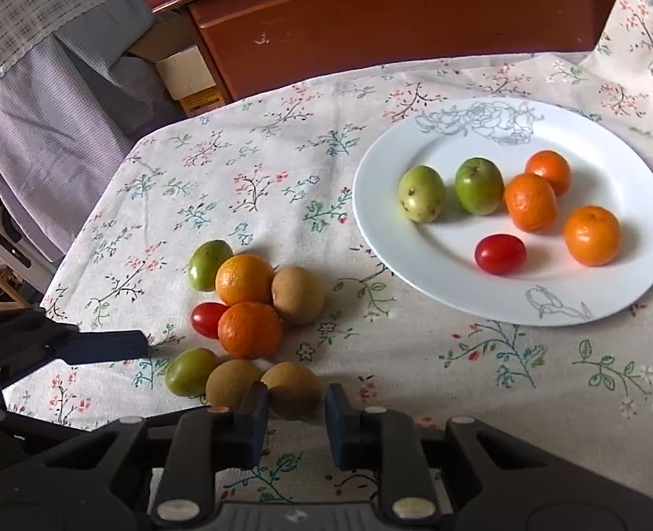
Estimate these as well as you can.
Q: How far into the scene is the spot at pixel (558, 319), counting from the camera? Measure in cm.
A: I'd estimate 15.7 centimeters.
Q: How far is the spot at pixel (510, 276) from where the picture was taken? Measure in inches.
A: Depth: 7.4 inches.
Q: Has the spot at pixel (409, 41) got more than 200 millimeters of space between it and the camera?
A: yes
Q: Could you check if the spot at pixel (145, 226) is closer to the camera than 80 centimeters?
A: yes
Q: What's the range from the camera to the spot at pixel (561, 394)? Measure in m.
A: That's 0.148 meters.
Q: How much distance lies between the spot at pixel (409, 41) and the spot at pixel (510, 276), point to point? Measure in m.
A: Just about 0.267 meters.
